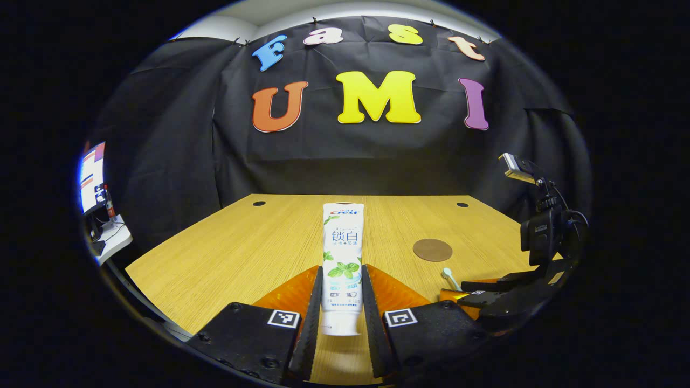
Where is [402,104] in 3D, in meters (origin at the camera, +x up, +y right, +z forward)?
(0.438, 0.245, 0.577)

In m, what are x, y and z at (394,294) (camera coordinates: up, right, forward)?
(-0.072, 0.034, 0.094)

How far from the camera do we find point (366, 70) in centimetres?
55.3

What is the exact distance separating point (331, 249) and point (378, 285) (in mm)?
50

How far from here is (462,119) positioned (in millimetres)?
536

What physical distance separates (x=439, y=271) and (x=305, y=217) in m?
0.40

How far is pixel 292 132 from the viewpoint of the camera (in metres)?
0.69

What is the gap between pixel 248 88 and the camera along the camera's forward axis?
0.62 m

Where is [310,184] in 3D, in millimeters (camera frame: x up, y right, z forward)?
(70, -146, 750)

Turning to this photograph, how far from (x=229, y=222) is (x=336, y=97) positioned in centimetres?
68.5

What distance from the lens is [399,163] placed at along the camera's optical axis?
0.67 m

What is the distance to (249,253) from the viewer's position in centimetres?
31.8

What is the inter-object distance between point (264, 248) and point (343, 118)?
24.21 inches

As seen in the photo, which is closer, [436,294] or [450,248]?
[436,294]

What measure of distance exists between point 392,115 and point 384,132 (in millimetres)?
89

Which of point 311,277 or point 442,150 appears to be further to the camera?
point 442,150

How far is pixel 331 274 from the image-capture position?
0.12 m

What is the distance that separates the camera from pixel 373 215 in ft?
1.71

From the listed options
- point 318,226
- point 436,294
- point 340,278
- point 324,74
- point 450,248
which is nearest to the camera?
point 340,278

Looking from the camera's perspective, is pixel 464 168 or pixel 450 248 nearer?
pixel 450 248

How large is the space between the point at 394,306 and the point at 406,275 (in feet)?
0.70

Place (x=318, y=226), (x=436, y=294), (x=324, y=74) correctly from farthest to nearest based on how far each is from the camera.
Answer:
(x=324, y=74) → (x=318, y=226) → (x=436, y=294)

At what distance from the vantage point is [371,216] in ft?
1.67
